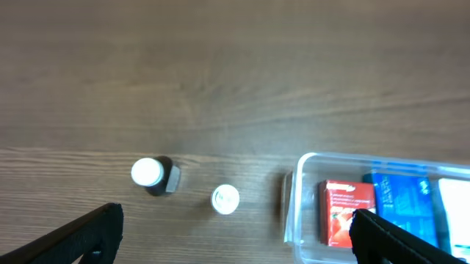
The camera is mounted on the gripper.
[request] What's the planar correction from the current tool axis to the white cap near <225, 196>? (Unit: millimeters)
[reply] 15 mm to the left, 169 mm down
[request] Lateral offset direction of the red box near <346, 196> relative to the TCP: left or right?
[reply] Right
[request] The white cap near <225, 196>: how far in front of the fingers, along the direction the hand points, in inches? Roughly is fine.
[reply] Around 8 in
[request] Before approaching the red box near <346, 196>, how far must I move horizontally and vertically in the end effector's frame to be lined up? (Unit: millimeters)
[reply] 156 mm to the right, 155 mm down
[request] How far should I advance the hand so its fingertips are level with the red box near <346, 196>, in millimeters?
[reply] Around 189 mm
